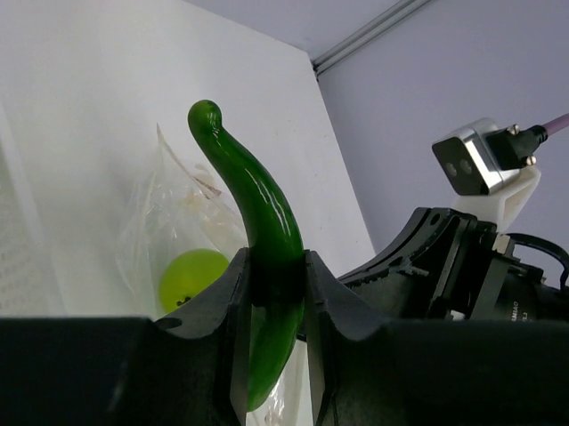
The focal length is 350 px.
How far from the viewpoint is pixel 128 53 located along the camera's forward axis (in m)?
0.44

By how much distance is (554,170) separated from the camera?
2.072ft

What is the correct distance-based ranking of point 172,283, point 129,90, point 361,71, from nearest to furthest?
point 172,283, point 129,90, point 361,71

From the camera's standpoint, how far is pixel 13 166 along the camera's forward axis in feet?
0.78

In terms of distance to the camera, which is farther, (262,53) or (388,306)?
(262,53)

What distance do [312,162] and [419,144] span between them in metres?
0.26

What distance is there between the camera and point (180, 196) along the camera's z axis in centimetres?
43.5

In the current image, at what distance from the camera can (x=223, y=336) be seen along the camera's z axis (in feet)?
0.23

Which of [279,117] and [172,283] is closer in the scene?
[172,283]

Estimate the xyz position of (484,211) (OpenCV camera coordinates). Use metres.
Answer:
(0.116, -0.001, 0.199)

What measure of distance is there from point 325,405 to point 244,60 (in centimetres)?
63.8

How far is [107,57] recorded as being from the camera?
41.5cm

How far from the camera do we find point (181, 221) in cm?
42.5

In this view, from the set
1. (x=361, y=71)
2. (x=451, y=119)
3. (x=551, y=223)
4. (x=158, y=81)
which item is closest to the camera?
(x=158, y=81)

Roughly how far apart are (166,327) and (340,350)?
3.5cm

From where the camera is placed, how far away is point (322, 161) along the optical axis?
73.0 cm

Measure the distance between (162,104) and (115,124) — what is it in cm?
7.9

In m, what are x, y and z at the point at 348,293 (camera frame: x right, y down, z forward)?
(0.018, 0.023, 0.098)

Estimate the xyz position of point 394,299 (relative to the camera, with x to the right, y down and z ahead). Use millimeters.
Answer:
(63, 49, 195)

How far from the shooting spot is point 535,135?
0.610ft

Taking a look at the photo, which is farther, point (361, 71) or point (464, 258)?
point (361, 71)

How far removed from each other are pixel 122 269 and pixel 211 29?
0.43m

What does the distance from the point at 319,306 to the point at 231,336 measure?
25 millimetres
